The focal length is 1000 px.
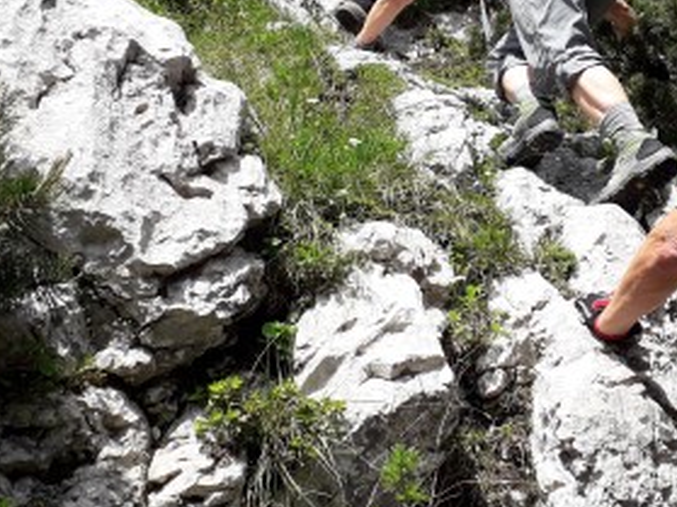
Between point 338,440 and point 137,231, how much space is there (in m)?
1.20

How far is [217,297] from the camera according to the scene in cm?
427

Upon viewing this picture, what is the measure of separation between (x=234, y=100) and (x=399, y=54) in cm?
361

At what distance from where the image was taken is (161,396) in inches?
163

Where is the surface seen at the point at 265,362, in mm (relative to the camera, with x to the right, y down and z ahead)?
(-293, 450, 4318)

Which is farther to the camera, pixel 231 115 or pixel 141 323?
pixel 231 115

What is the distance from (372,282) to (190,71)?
148cm

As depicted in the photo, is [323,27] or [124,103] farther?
[323,27]

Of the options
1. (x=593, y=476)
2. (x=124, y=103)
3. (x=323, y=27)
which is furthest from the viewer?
(x=323, y=27)

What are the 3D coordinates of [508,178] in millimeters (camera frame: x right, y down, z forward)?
(935, -413, 5447)

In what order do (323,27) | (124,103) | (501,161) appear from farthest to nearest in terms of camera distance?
(323,27), (501,161), (124,103)

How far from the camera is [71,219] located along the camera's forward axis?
4.23 m

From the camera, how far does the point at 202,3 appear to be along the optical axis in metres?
7.28

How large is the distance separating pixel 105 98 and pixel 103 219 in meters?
0.70

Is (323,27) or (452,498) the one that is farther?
(323,27)

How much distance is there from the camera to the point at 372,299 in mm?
4397

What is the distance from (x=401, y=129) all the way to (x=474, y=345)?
5.74ft

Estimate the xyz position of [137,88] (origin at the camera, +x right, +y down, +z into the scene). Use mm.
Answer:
(-922, -771, 4779)

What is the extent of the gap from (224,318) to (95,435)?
66cm

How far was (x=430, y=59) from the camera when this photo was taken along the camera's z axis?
26.8ft

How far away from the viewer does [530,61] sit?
18.4ft

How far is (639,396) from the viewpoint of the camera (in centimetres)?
413

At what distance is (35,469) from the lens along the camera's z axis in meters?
3.78
